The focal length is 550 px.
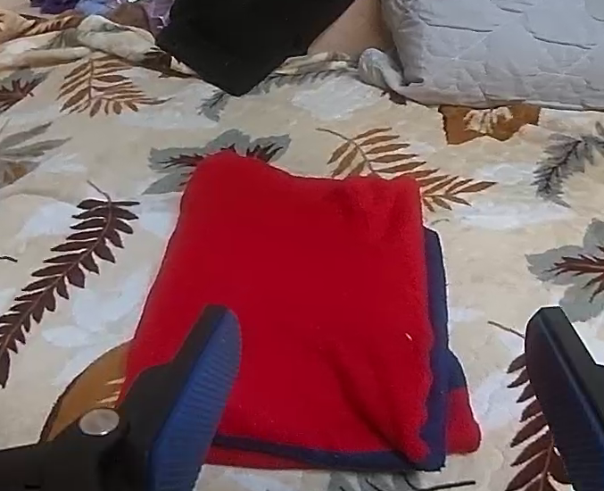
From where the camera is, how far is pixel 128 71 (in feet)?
2.210

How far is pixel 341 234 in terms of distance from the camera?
37.1 centimetres

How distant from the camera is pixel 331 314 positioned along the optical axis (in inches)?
12.90

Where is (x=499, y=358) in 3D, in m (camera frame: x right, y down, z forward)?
(0.134, 0.082, 0.360)

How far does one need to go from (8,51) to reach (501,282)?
29.21 inches

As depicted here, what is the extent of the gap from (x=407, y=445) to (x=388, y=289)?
0.104 m

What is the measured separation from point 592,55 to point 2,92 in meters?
0.769

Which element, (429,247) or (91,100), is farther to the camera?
(91,100)

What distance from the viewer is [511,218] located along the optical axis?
1.572 ft

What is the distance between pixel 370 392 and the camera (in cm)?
28.8

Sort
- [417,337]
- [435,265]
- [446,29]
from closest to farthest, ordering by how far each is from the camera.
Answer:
[417,337] < [435,265] < [446,29]

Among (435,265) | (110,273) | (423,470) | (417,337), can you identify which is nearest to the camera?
(423,470)

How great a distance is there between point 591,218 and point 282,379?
1.139 ft

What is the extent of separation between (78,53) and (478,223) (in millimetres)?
578

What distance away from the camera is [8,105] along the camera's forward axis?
2.038 ft

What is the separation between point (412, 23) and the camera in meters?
0.593

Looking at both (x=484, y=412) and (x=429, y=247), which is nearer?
(x=484, y=412)

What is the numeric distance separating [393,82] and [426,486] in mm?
475

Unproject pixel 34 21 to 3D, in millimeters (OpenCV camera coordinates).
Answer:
(-455, -345, 776)

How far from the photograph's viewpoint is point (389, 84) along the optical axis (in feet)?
2.058

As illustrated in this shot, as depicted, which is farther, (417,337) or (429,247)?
(429,247)

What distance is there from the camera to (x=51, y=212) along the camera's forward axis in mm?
463

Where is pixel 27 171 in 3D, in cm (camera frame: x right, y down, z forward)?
(-28.6, -6.5, 51.4)
